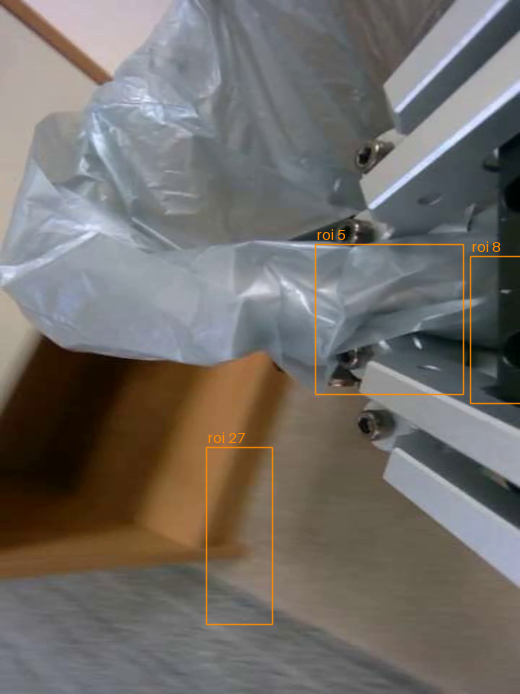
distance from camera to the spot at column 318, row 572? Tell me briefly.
Depth: 14.8 inches.
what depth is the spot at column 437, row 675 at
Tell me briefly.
Depth: 11.8 inches.
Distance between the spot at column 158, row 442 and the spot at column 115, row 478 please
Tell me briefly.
Looks like 2.8 inches.
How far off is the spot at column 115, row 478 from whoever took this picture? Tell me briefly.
Looks like 18.5 inches.
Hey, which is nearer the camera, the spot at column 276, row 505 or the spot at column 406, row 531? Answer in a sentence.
The spot at column 406, row 531 is closer to the camera.
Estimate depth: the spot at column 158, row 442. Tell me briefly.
About 18.1 inches.
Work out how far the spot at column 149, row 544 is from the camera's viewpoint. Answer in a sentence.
I'd estimate 14.2 inches.
